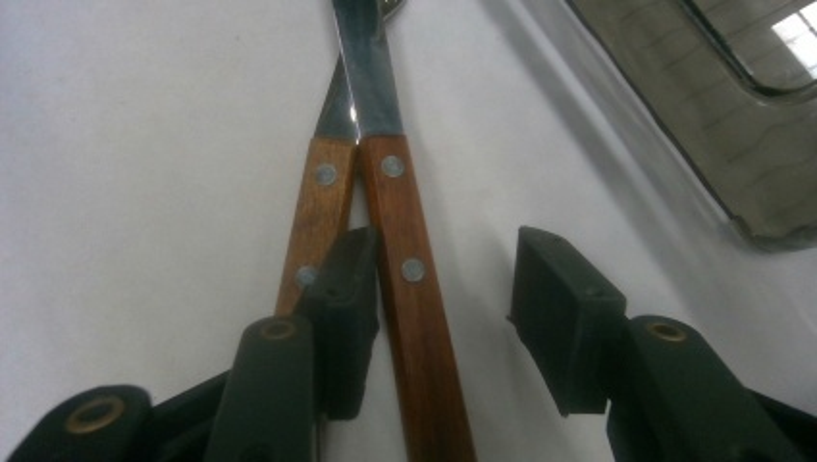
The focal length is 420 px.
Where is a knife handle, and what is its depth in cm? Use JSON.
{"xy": [432, 403], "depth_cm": 8.2}
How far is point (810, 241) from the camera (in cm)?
10.3
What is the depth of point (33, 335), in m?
0.115
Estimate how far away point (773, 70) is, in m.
0.124
